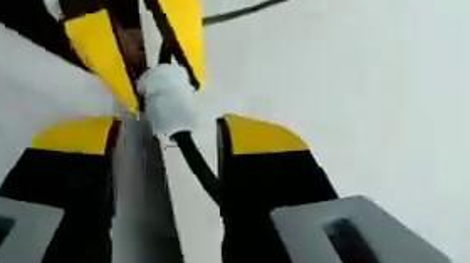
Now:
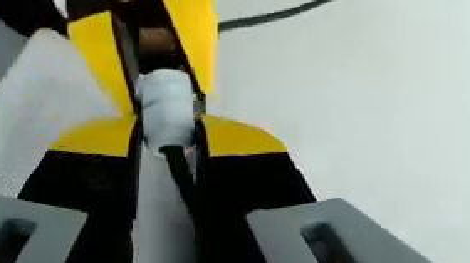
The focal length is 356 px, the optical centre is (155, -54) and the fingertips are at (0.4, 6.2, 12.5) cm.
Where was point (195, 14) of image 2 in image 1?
[185, 17]
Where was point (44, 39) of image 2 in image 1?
out of view
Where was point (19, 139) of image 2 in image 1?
out of view
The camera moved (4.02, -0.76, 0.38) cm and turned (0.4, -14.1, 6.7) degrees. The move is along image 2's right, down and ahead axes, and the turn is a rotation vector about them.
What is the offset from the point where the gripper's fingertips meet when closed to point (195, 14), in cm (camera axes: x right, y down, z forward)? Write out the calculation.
Match in image 1: (185, 17)
Lens distortion: small
Without the rotation = (185, 17) rotated by (-0.4, 14.1, -6.7) degrees = (286, 14)
Parallax in x = 286 − 195 = 91 px
Pixels from centre = 286 − 155 = 131 px
Depth = (focal length × move right − pixels from centre × move ahead) ÷ parallax = (356 × 4.02 − 131 × 0.38) ÷ 91 = (1431.12 − 49.78) ÷ 91 = 1381.34 ÷ 91 = 15.2 cm
Right of the camera = (x − centre x) × depth ÷ focal length = (195 − 155) × 15.2 ÷ 356 = 1.7 cm
Down from the camera = (y − centre y) × depth ÷ focal length = (14 − (-54)) × 15.2 ÷ 356 = 2.9 cm
Offset = (right, down, depth) − fingertips = (1.7, 2.9, 15.2) − (0.4, 6.2, 12.5) = (1.3, -3.3, 2.7) cm
If I closed now, would that point be between the fingertips? no
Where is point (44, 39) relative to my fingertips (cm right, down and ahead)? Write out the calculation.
Match in image 1: out of view, so can't triangulate
Estimated depth ≈ 35.0 cm
Right of the camera ≈ -11.6 cm
Down from the camera ≈ 9.7 cm
Offset = (right, down, depth) − fingertips = (-11.6, 9.7, 35.0) − (0.4, 6.2, 12.5) = (-12.0, 3.5, 22.5) cm
If I closed now, would that point be between the fingertips? no
